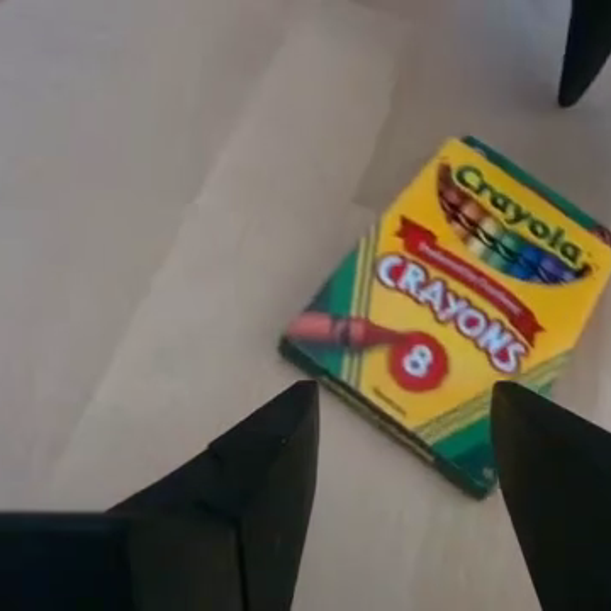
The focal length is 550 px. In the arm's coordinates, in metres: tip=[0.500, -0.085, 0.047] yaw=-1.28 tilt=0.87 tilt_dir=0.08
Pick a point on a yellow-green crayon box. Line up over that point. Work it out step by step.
Yellow-green crayon box: at (455, 309)
Spot straight below the gripper: (350, 461)
Gap right in the picture ≈ 0.027 m
Gap up in the picture ≈ 0.041 m
Picture right, in the arm's axes = (cos(yaw), sin(yaw)) = (cos(-1.28), sin(-1.28)) = (0.287, -0.958)
Picture up, in the arm's axes = (-sin(yaw), cos(yaw)) = (0.958, 0.287)
Move = gap right · picture right + gap up · picture up = 0.027 · (0.287, -0.958) + 0.041 · (0.958, 0.287) = (0.047, -0.014) m
Goal = tip + move = (0.500, -0.085) + (0.047, -0.014) = (0.547, -0.099) m
Length of the move = √(0.047² + (-0.014)²) = 0.049 m
Lined up before moving (within 0.02 m)? 0.049 ≥ 0.02, so no
